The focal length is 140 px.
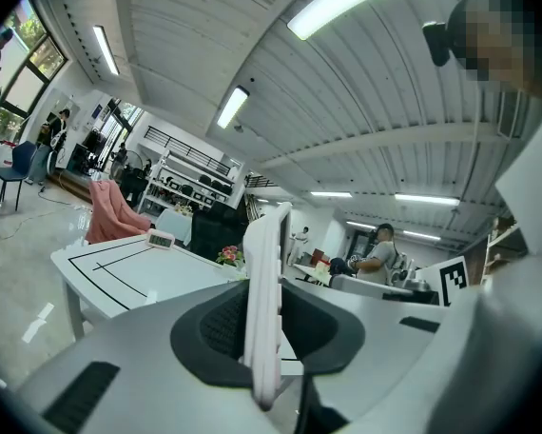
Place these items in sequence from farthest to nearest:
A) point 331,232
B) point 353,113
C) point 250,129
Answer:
point 331,232 → point 250,129 → point 353,113

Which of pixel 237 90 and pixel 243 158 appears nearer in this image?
pixel 237 90

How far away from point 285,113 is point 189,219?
2.521m

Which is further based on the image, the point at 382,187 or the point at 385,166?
the point at 382,187

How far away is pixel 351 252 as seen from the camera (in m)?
5.049

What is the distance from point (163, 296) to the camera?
13.29 inches

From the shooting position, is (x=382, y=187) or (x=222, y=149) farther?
(x=222, y=149)

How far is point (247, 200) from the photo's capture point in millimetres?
5440

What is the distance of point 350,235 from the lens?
512.2 cm

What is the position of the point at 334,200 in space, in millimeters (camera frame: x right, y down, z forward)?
(2163, -562, 4678)

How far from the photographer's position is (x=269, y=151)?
3422 mm

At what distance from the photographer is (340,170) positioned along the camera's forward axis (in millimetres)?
3040

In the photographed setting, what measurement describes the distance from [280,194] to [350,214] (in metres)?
2.711

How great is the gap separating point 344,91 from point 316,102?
43.0cm

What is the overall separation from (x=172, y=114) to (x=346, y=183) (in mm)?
4790

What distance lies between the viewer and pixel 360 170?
8.894 ft

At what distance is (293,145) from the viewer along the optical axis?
2830mm

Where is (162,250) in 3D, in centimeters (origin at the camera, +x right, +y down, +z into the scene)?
(-53.0, 16.9, 58.8)

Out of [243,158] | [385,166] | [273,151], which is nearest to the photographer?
[385,166]

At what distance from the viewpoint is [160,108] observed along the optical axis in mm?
2456

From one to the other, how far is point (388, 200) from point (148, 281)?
178.57 inches

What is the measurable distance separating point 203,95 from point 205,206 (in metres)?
2.407

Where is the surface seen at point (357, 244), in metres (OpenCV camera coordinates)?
(3.255, 1.035, 4.966)
